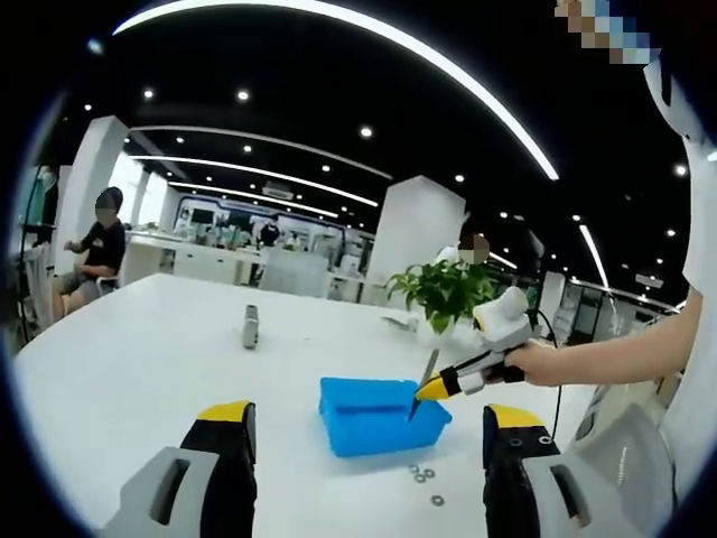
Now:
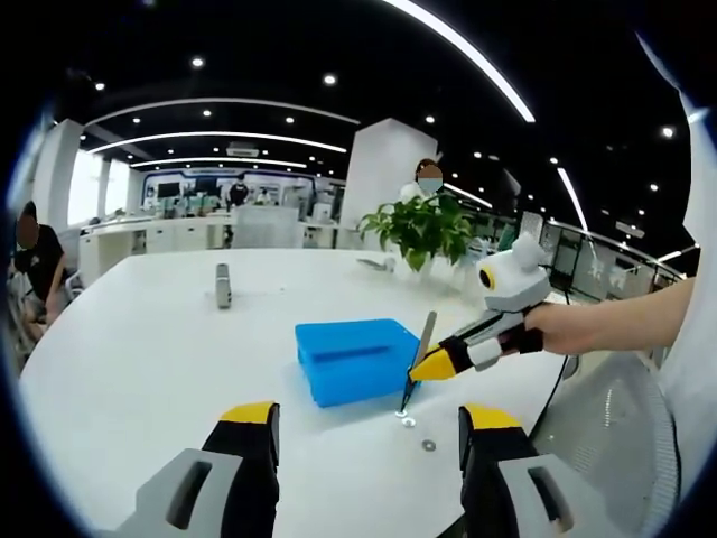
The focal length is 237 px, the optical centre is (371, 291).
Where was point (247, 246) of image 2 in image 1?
[274, 288]
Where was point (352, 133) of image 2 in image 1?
[384, 188]
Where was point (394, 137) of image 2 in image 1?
[425, 194]
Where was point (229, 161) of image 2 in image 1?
[263, 200]
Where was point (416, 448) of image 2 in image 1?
[425, 502]
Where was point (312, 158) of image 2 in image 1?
[343, 209]
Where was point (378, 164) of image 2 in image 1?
[407, 221]
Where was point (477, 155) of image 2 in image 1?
[503, 215]
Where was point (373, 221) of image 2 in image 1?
[401, 281]
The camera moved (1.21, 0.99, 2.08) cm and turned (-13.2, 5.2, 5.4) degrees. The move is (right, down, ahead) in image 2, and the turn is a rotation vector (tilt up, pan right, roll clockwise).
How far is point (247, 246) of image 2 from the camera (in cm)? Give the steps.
Match in image 1: (274, 288)
Lens distortion: too large to triangulate
Estimated depth: about 147.0 cm
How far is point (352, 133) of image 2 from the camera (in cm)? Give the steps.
Match in image 1: (384, 188)
Lens distortion: too large to triangulate
Estimated depth: about 377.3 cm
